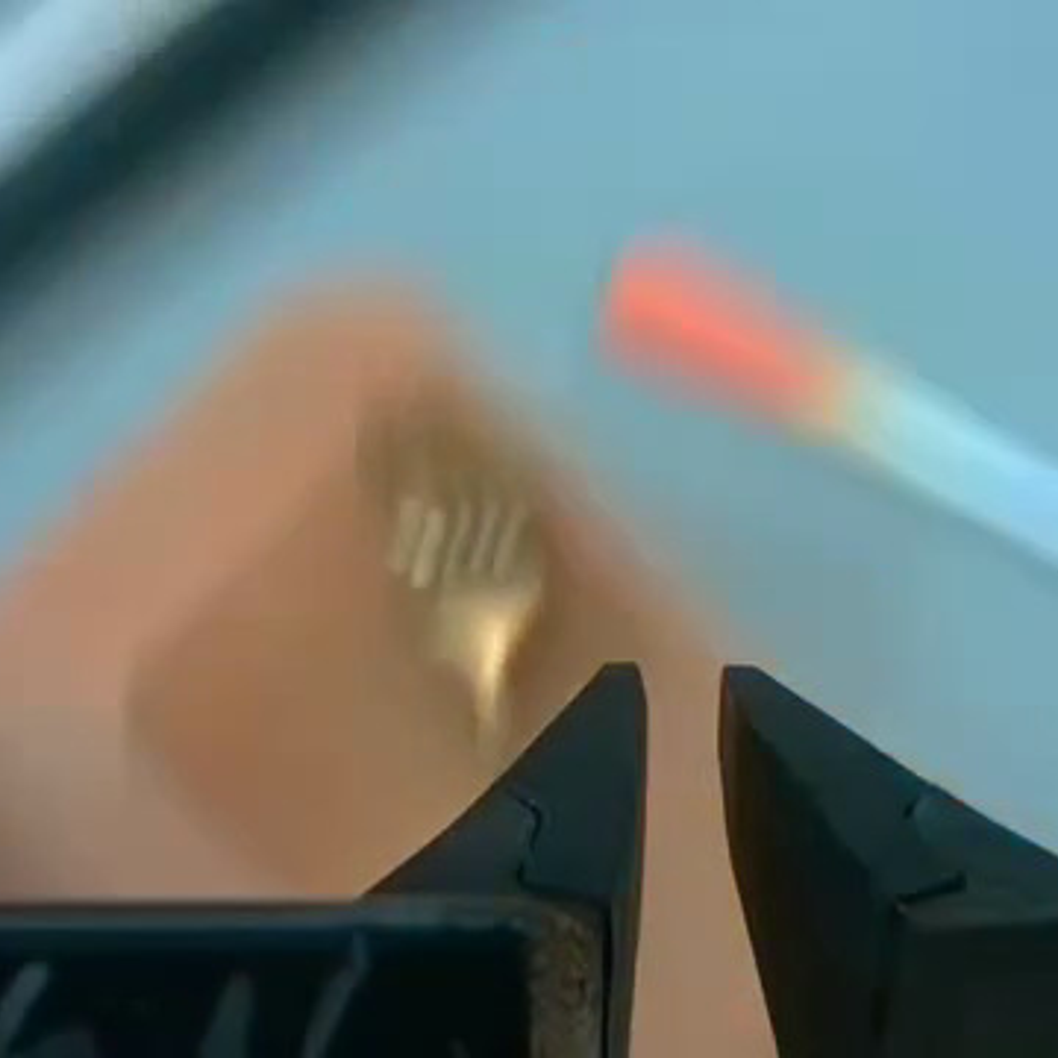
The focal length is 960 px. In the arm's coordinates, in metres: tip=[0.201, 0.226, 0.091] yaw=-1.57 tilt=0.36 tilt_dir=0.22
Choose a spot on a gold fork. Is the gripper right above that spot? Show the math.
Gold fork: pixel (465, 574)
Going straight down, the gripper lands at: (681, 627)
Gap right in the picture ≈ -0.046 m
Gap up in the picture ≈ 0.011 m
Picture right, in the arm's axes = (cos(yaw), sin(yaw)) = (cos(-1.57), sin(-1.57)) = (0.001, -1.000)
Picture up, in the arm's axes = (-sin(yaw), cos(yaw)) = (1.000, 0.001)
Move = gap right * picture right + gap up * picture up = -0.046 * (0.001, -1.000) + 0.011 * (1.000, 0.001) = (0.011, 0.046) m
Goal = tip + move = (0.201, 0.226) + (0.011, 0.046) = (0.212, 0.272) m
Distance to move = sqrt(0.011^2 + 0.046^2) = 0.047 m
Lined up (within 0.02 m)? 0.047 >= 0.02, so no
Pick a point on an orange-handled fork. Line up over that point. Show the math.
Orange-handled fork: pixel (938, 442)
Going straight down, the gripper lands at: (681, 627)
Gap right in the picture ≈ 0.052 m
Gap up in the picture ≈ 0.038 m
Picture right, in the arm's axes = (cos(yaw), sin(yaw)) = (cos(-1.57), sin(-1.57)) = (0.001, -1.000)
Picture up, in the arm's axes = (-sin(yaw), cos(yaw)) = (1.000, 0.001)
Move = gap right * picture right + gap up * picture up = 0.052 * (0.001, -1.000) + 0.038 * (1.000, 0.001) = (0.038, -0.052) m
Goal = tip + move = (0.201, 0.226) + (0.038, -0.052) = (0.239, 0.174) m
Distance to move = sqrt(0.038^2 + (-0.052)^2) = 0.064 m
Lined up to begin with (within 0.02 m)? 0.064 >= 0.02, so no
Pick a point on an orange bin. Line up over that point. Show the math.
Orange bin: pixel (4, 733)
Going straight down, the gripper lands at: (681, 627)
Gap right in the picture ≈ -0.136 m
Gap up in the picture ≈ -0.020 m
Picture right, in the arm's axes = (cos(yaw), sin(yaw)) = (cos(-1.57), sin(-1.57)) = (0.001, -1.000)
Picture up, in the arm's axes = (-sin(yaw), cos(yaw)) = (1.000, 0.001)
Move = gap right * picture right + gap up * picture up = -0.136 * (0.001, -1.000) + (-0.020) * (1.000, 0.001) = (-0.020, 0.136) m
Goal = tip + move = (0.201, 0.226) + (-0.020, 0.136) = (0.181, 0.362) m
Distance to move = sqrt((-0.020)^2 + 0.136^2) = 0.137 m
Lined up to begin with (within 0.02 m)? 0.137 >= 0.02, so no
